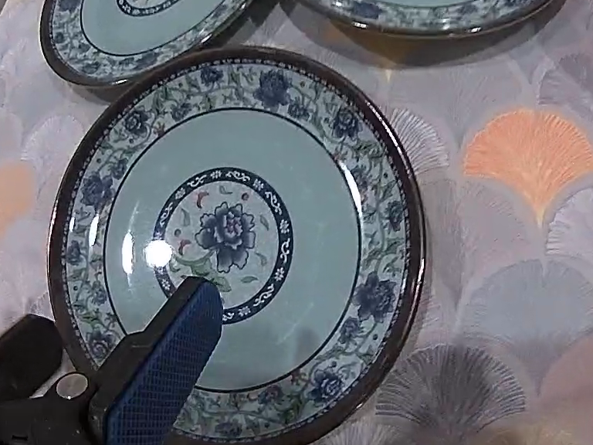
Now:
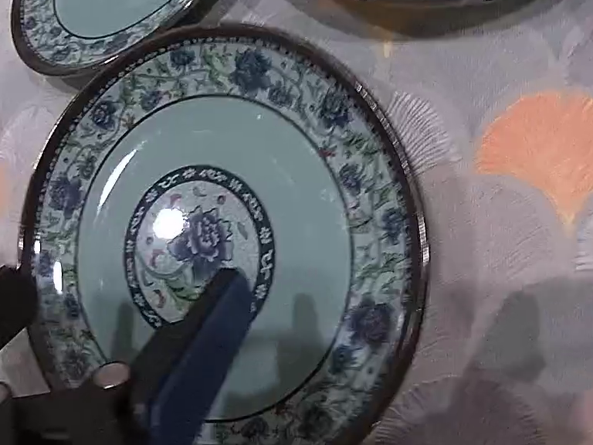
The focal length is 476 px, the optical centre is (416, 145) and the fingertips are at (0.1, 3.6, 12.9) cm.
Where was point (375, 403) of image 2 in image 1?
[378, 368]
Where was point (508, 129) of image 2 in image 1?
[489, 140]
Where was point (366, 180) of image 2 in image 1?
[372, 179]
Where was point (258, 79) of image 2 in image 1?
[279, 95]
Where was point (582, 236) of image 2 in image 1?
[552, 227]
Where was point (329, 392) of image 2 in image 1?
[339, 358]
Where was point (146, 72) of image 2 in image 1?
[177, 86]
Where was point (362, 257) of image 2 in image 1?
[368, 243]
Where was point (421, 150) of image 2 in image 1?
[418, 156]
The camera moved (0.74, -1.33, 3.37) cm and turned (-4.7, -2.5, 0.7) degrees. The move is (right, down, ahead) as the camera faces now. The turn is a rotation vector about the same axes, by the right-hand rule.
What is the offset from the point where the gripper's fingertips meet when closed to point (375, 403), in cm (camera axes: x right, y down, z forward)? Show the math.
Match in image 1: (378, 368)
Lens distortion: too large to triangulate
Depth ~ 12.6 cm
Right of the camera ~ -1.2 cm
Down from the camera ~ 7.7 cm
From the fingertips = (right, down, depth) - fingertips = (-1.2, 7.7, 12.6) - (0.1, 3.6, 12.9) = (-1.3, 4.1, -0.3) cm
Would closing now pinch that exact spot? no
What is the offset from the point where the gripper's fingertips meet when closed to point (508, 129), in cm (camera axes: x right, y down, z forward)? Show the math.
Match in image 1: (489, 140)
Lens distortion: small
Corrected for the turn = (489, 140) rotated by (4.7, 2.5, -0.7) degrees = (510, 100)
Disparity in y = 100 - 129 = -29 px
Pixels from centre = 100 - 145 = -45 px
Depth = (focal length * move down - pixels from centre * move ahead) / disparity = (476 * (-1.33) - (-45) * 3.37) / (-29) = (-633.08 - (-151.65)) / (-29) = -481.43 / (-29) = 16.6 cm
Right of the camera = (x - centre x) * depth / focal length = (508 - 416) * 16.6 / 476 = 3.2 cm
Down from the camera = (y - centre y) * depth / focal length = (129 - 145) * 16.6 / 476 = -0.6 cm
From the fingertips = (right, down, depth) - fingertips = (3.2, -0.6, 16.6) - (0.1, 3.6, 12.9) = (3.1, -4.2, 3.7) cm
Would closing now pinch that exact spot? no
